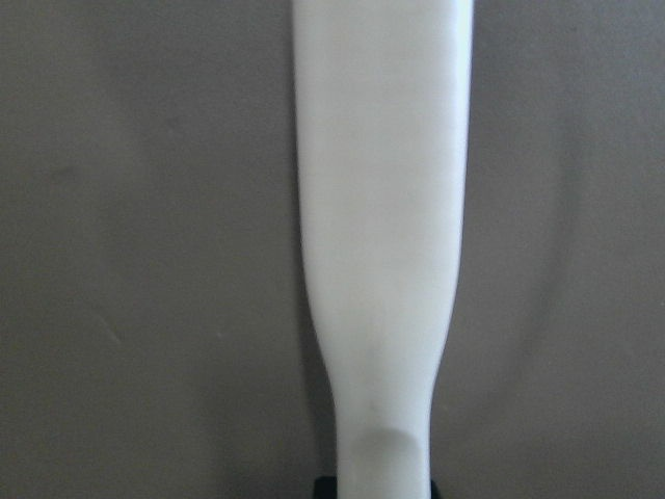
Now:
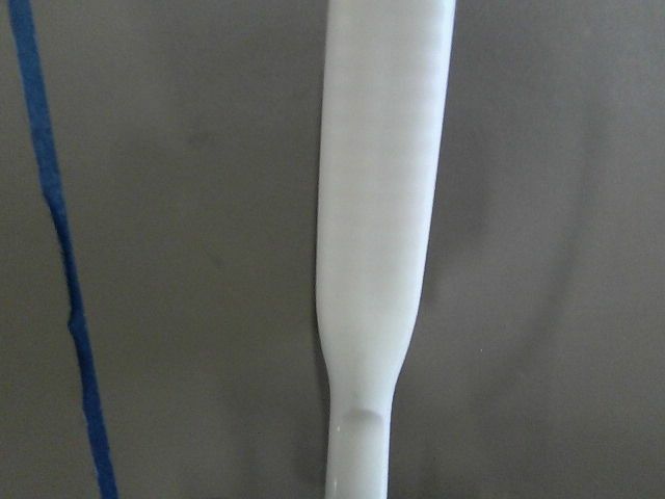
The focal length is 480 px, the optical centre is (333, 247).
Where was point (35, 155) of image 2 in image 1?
out of view
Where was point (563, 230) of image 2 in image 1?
[476, 253]
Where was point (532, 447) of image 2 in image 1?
[462, 483]
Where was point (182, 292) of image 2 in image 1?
[58, 344]
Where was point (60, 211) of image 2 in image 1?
out of view
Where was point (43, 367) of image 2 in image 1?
out of view
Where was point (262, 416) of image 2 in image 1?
[164, 472]
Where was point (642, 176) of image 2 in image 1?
[555, 192]
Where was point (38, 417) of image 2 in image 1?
out of view
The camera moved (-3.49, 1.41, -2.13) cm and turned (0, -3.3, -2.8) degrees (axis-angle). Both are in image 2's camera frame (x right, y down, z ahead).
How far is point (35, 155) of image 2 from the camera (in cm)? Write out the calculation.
Match in image 1: out of view, so can't triangulate
Depth ≈ 22.0 cm
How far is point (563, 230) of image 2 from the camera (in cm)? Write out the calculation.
Match in image 1: (476, 253)
Lens distortion: small
Corrected for the turn = (476, 253) rotated by (0, 3.3, 2.8) degrees = (506, 261)
Parallax in x = 506 − 563 = -57 px
Pixels from centre = 506 − 333 = 173 px
Depth = (focal length × move right − pixels from centre × move ahead) ÷ parallax = (480 × (-3.49) − 173 × (-2.13)) ÷ (-57) = (-1675.2 − (-368.49)) ÷ (-57) = -1306.71 ÷ (-57) = 22.9 cm
